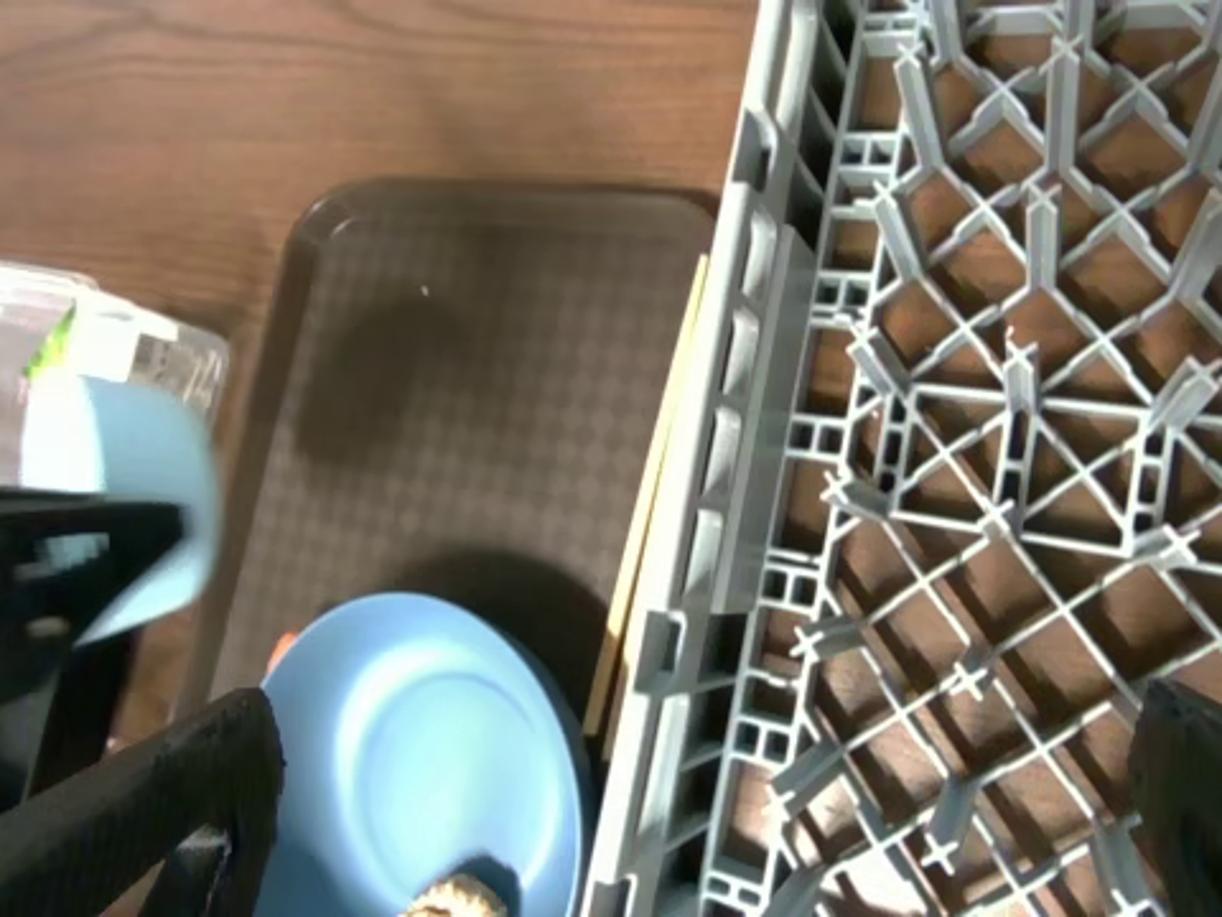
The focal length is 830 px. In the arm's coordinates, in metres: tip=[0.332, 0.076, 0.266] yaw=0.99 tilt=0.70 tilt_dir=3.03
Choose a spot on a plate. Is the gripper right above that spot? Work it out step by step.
Plate: at (428, 734)
Going straight down, the gripper lands at: (949, 651)
Offset right in the picture ≈ -0.261 m
Offset up in the picture ≈ -0.048 m
Picture right, in the arm's axes = (cos(yaw), sin(yaw)) = (cos(0.99), sin(0.99)) = (0.549, 0.836)
Picture up, in the arm's axes = (-sin(yaw), cos(yaw)) = (-0.836, 0.549)
Move = offset right × picture right + offset up × picture up = -0.261 × (0.549, 0.836) + (-0.048) × (-0.836, 0.549) = (-0.103, -0.245) m
New position = tip + move = (0.332, 0.076) + (-0.103, -0.245) = (0.229, -0.169) m
Distance to move = √((-0.103)² + (-0.245)²) = 0.266 m
Lined up (within 0.02 m)? 0.266 ≥ 0.02, so no
